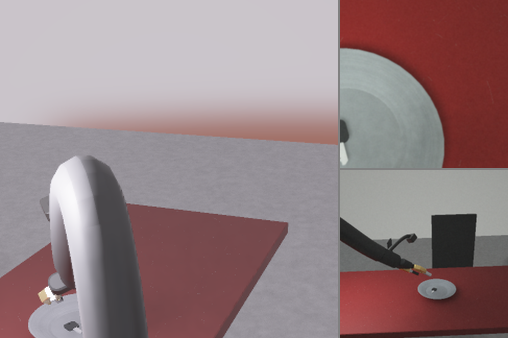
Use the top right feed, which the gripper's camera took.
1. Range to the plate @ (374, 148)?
277 millimeters.
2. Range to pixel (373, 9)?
373 millimeters.
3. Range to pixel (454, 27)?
414 millimeters.
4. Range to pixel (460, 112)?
344 millimeters.
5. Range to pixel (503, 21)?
460 millimeters.
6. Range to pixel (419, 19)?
395 millimeters.
